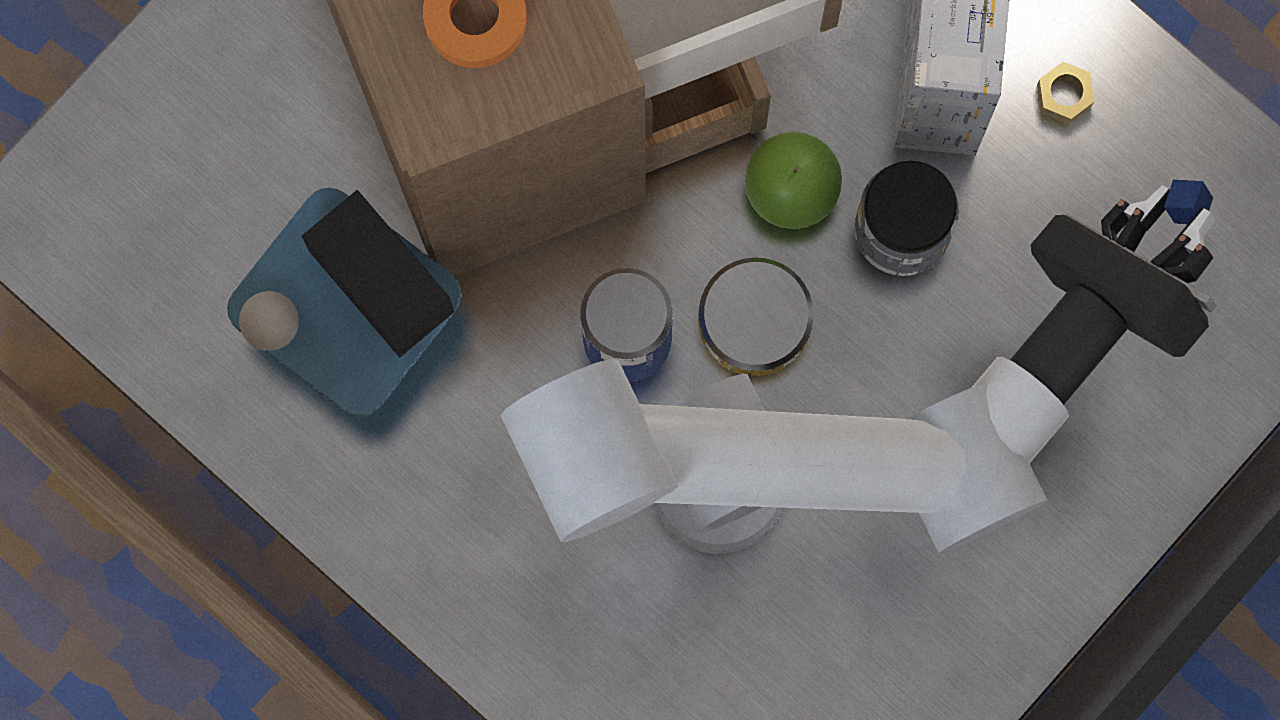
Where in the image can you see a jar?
[906,218]

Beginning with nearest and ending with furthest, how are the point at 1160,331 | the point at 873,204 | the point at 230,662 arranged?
the point at 1160,331
the point at 873,204
the point at 230,662

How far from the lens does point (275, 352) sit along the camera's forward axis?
2751mm

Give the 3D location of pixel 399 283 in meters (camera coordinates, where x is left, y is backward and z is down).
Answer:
(0.170, -2.691, -0.054)

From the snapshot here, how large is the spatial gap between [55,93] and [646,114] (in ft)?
3.475

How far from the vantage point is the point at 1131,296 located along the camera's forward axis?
2433 millimetres

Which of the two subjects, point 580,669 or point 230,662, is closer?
point 580,669

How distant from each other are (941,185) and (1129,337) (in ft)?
0.657

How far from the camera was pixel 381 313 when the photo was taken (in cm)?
268.8

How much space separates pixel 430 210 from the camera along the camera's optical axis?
2577mm

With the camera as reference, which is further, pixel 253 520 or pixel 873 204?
pixel 253 520

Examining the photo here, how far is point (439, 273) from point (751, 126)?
0.861 feet

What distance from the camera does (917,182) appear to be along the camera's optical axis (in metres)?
2.754

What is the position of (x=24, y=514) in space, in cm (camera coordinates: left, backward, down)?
(56.3, -347.4, 14.1)

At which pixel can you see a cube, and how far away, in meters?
(1187,200), 2.470 meters

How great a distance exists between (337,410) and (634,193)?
0.900ft

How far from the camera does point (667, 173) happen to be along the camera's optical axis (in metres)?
2.854

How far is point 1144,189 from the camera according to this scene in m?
2.851

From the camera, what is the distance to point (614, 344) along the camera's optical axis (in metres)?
2.711
